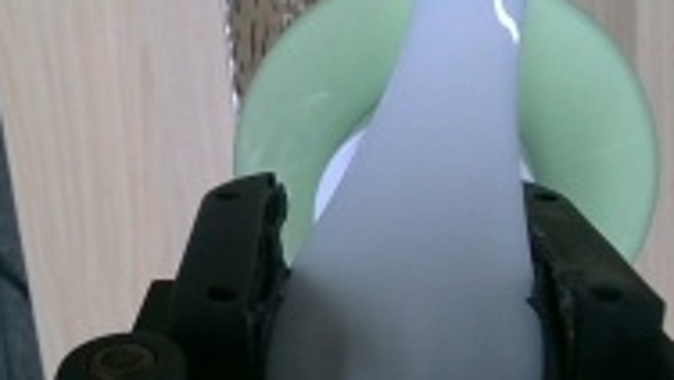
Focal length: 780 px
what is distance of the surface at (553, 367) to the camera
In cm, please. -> ~8.3 centimetres
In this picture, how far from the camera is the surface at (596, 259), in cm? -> ~8.8 centimetres
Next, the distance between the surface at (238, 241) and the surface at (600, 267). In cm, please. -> ~4.1 centimetres
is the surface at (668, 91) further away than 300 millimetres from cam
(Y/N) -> Y
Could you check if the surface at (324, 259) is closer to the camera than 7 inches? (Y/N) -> Y
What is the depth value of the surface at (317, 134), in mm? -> ~164 millimetres
